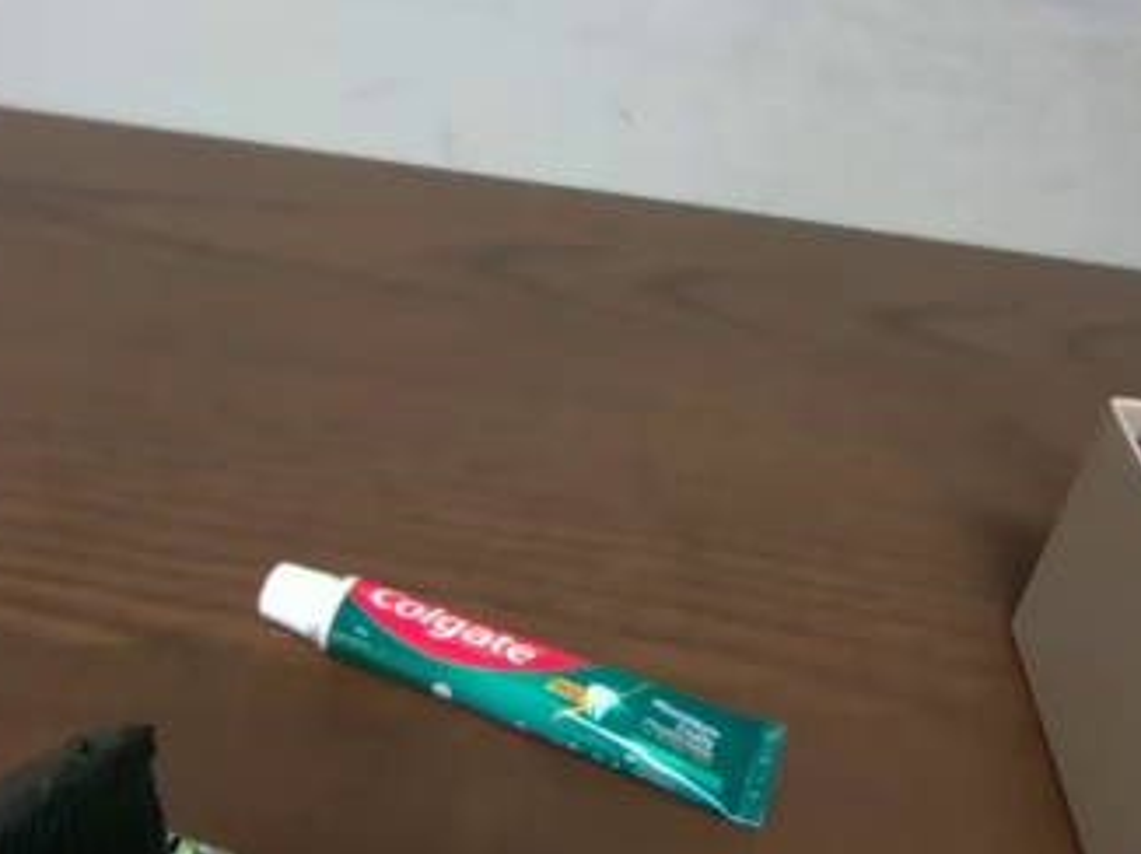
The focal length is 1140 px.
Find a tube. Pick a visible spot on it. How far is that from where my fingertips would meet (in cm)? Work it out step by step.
Where the fingertips would meet: at (673, 775), depth ≈ 9.5 cm
Tube: at (694, 750), depth ≈ 29.6 cm
Forward = object depth − fingertip depth = 29.6 − 9.5 = 20.1 cm
Right of the fingertips ≈ 0.3 cm
Down from the fingertips ≈ 6.5 cm
Total distance = √(forward² + right² + down²) = √(20.1² + 0.3² + 6.5²) = 21.1 cm
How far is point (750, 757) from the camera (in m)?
0.299
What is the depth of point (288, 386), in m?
0.416
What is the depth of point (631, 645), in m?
0.339
